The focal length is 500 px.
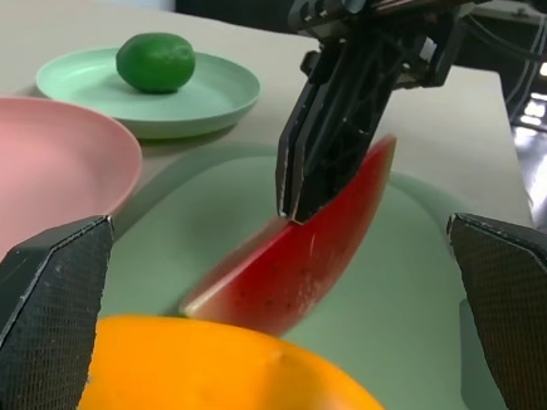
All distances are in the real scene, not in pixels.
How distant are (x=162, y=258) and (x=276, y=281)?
75mm

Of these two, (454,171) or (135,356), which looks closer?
(135,356)

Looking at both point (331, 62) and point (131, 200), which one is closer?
point (331, 62)

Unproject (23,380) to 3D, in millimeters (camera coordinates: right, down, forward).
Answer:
(-32, 23, 62)

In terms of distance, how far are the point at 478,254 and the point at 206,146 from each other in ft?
0.971

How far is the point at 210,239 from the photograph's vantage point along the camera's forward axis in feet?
0.880

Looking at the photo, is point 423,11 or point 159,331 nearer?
point 159,331

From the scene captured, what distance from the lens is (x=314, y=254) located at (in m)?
0.207

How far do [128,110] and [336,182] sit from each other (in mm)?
271

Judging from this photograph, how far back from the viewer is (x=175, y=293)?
229mm

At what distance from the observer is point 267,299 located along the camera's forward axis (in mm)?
201

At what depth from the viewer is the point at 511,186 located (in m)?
0.370

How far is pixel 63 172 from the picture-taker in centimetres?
30.4

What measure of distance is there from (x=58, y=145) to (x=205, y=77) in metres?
0.194

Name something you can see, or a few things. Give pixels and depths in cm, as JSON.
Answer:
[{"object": "mint plate", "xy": [213, 98], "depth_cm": 45.1}]

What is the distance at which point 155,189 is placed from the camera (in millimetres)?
308

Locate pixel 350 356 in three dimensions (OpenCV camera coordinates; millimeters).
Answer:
(31, 62, 209)

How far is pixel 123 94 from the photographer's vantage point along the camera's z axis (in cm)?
43.6
